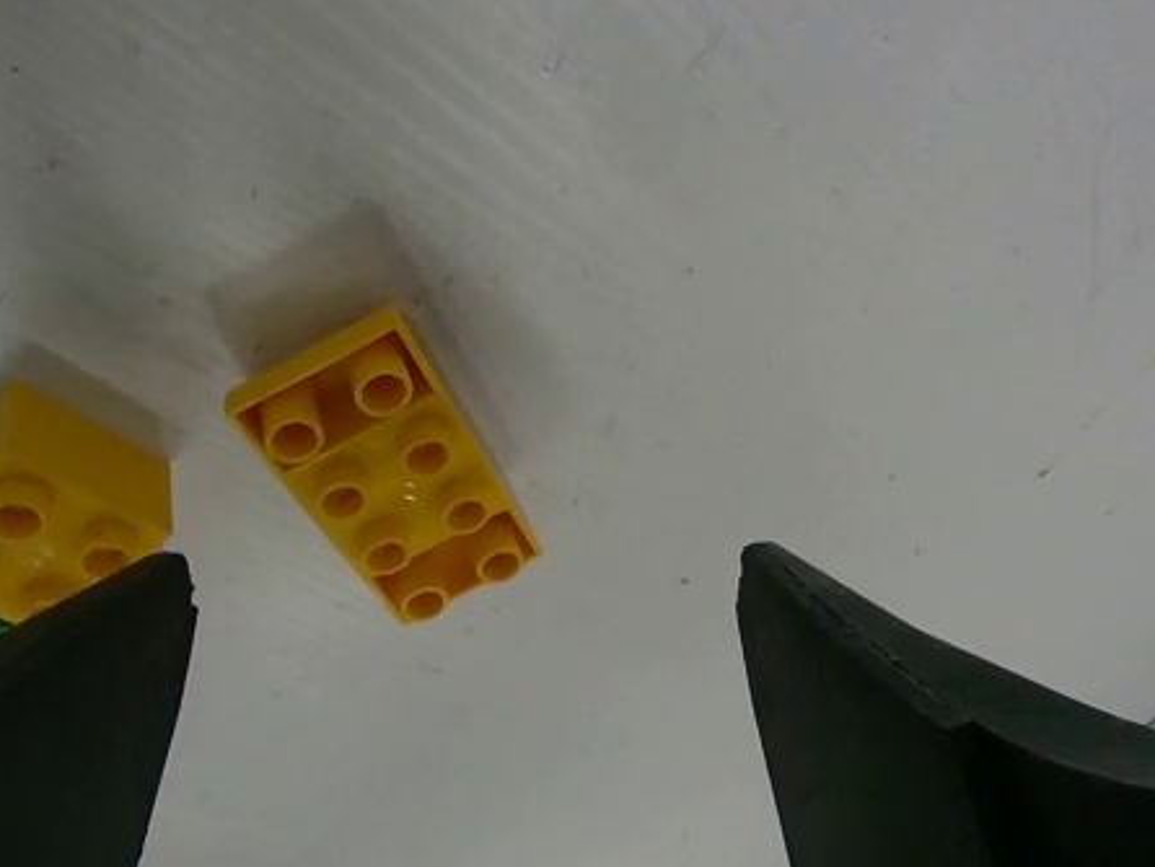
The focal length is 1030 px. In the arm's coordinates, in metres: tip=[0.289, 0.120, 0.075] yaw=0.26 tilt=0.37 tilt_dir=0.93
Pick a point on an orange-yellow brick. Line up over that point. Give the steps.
Orange-yellow brick: at (358, 425)
Going straight down, the gripper lands at: (418, 455)
Offset right in the picture ≈ -0.009 m
Offset up in the picture ≈ 0.005 m
Picture right, in the arm's axes = (cos(yaw), sin(yaw)) = (cos(0.26), sin(0.26)) = (0.966, 0.257)
Picture up, in the arm's axes = (-sin(yaw), cos(yaw)) = (-0.257, 0.966)
Move = offset right × picture right + offset up × picture up = -0.009 × (0.966, 0.257) + 0.005 × (-0.257, 0.966) = (-0.010, 0.003) m
Target = tip + move = (0.289, 0.120) + (-0.010, 0.003) = (0.279, 0.123) m
Distance to move = √((-0.010)² + 0.003²) = 0.010 m
Already lined up (within 0.02 m)? 0.010 < 0.02, so yes
